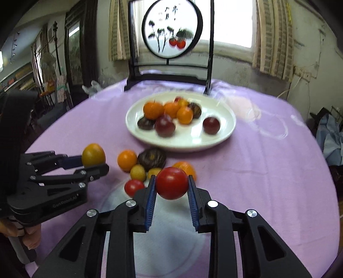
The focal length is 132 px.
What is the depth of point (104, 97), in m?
0.450
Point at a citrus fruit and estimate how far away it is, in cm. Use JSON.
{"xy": [92, 154], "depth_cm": 15.3}
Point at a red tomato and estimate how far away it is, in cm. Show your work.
Location: (172, 183)
Opposite edges: (172, 166), (172, 200)
Size in the image = 200 - 166 = 34 px
True size ~ 3.0 cm
Depth = focal length * true size / size in the image = 132 * 3.0 / 34 = 11.6 cm
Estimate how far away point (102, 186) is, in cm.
19.1
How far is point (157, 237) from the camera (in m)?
0.137
